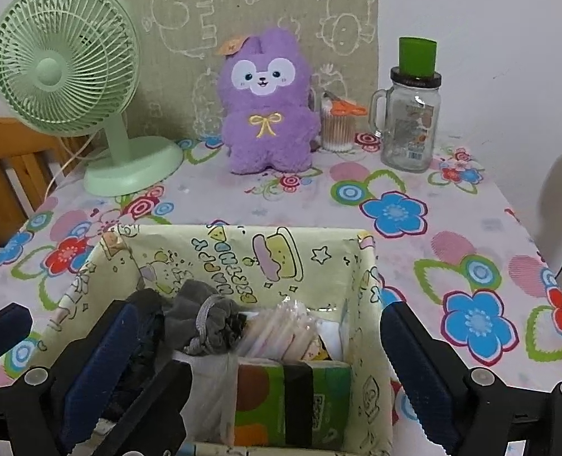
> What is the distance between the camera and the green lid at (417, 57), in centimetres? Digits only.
37.6
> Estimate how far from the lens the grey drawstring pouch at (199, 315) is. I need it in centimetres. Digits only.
21.8
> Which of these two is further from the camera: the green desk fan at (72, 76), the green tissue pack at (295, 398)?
green desk fan
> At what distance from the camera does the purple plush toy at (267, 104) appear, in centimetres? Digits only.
44.4
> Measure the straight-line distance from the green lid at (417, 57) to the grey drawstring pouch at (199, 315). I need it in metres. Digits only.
0.392
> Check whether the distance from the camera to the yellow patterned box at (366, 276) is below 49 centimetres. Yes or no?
yes
